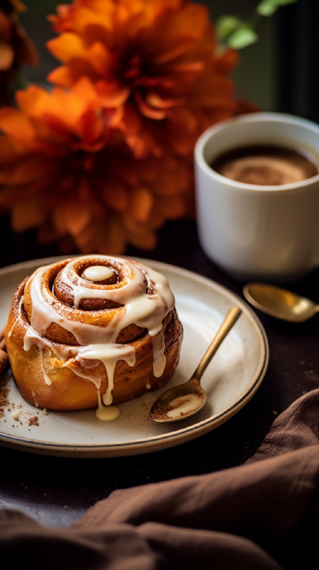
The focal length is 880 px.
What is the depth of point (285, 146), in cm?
63.1
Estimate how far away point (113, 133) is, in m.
0.580
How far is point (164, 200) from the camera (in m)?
0.617
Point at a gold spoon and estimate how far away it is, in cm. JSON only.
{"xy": [192, 389], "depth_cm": 50.1}
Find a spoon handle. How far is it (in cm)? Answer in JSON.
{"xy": [217, 341], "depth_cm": 52.6}
